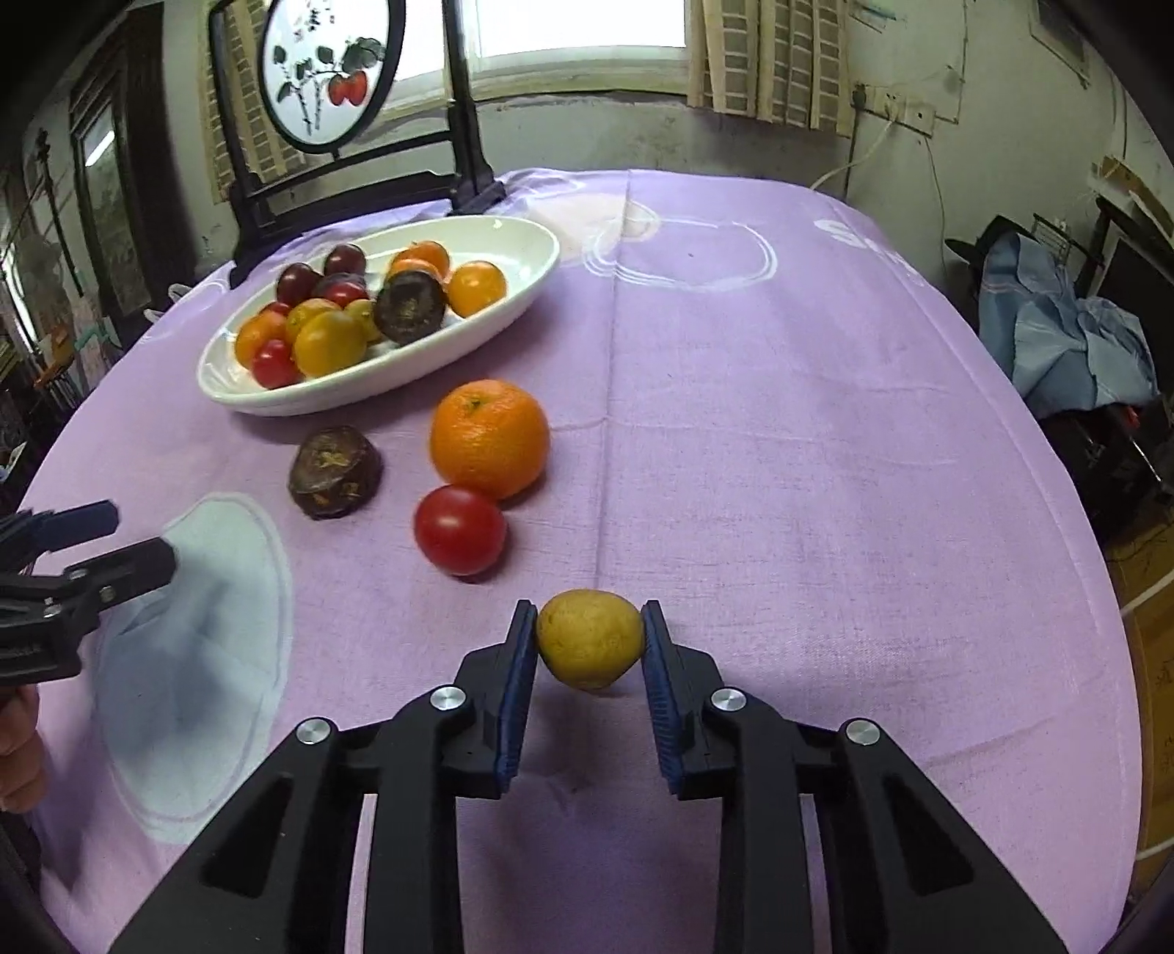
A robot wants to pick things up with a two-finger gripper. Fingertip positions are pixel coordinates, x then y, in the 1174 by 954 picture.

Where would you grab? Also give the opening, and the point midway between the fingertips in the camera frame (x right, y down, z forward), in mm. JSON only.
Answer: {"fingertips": [[273, 514], [406, 440]], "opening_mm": 71, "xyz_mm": [-109, -10, 174]}

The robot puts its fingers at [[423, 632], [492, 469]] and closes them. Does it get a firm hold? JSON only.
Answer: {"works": false, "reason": "blocked"}

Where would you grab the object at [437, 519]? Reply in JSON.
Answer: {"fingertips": [[396, 533], [541, 553]]}

